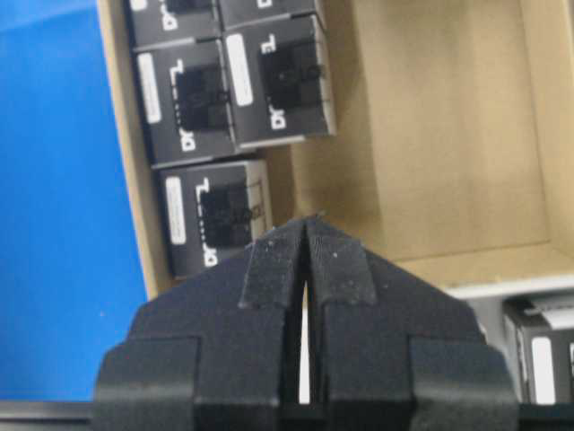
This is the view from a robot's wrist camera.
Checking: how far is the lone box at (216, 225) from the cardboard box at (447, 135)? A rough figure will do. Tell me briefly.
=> Somewhere around 14 centimetres.
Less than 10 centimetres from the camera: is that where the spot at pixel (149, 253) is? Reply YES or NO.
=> NO.
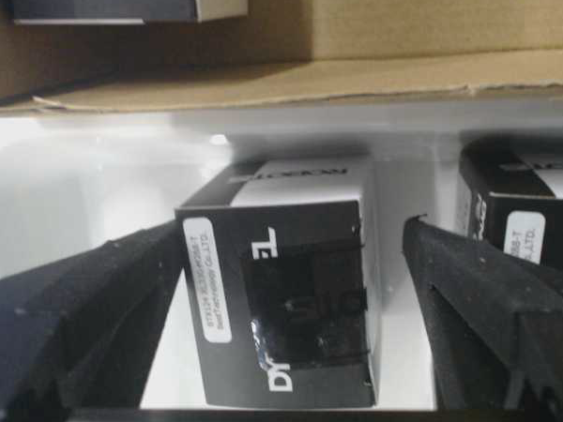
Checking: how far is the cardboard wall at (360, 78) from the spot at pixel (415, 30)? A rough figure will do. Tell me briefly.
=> Somewhere around 4 centimetres.
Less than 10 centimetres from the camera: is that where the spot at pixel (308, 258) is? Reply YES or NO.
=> NO.
